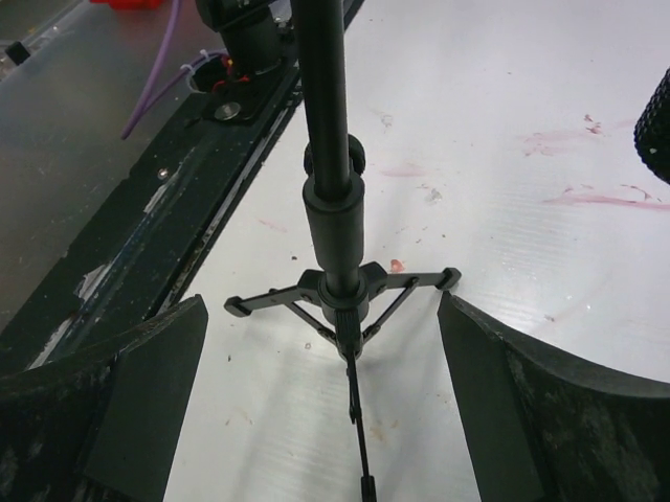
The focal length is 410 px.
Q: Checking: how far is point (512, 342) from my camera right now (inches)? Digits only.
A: 4
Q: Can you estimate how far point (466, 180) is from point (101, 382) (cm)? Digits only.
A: 31
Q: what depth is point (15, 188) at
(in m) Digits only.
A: 0.46
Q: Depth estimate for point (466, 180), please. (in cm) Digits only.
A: 34
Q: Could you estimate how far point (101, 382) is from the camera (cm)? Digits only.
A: 8
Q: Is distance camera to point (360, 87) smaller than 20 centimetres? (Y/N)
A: N
